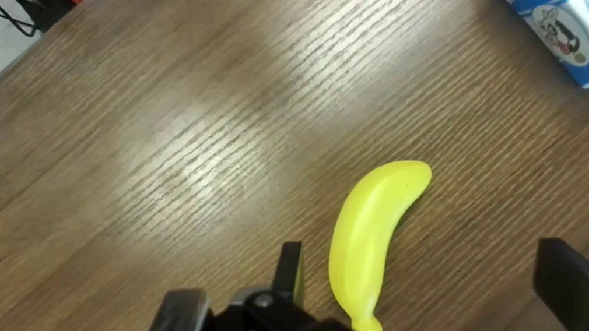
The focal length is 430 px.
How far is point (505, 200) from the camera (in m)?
0.238
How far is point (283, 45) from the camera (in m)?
0.241
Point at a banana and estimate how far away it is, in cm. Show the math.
Pixel: (360, 245)
Edge pixels: (348, 315), (396, 160)
Apparent span = sqrt((396 - 348)^2 + (315 - 160)^2) = 162 px
True span: about 8.6 cm
Depth = focal length * true span / apparent span = 430 * 8.6 / 162 = 22.8 cm
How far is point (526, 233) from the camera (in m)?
0.238
